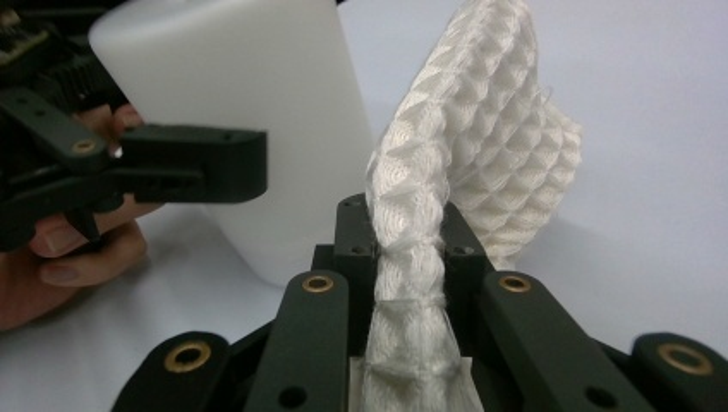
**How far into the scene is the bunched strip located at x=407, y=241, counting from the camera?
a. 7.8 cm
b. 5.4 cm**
a.

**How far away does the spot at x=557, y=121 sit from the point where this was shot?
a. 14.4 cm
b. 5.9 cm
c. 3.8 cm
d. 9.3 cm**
a.

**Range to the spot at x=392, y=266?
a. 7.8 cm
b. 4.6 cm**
a.

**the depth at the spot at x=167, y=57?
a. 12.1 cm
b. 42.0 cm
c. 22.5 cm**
a.

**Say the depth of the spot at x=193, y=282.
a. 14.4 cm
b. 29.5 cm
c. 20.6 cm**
c.

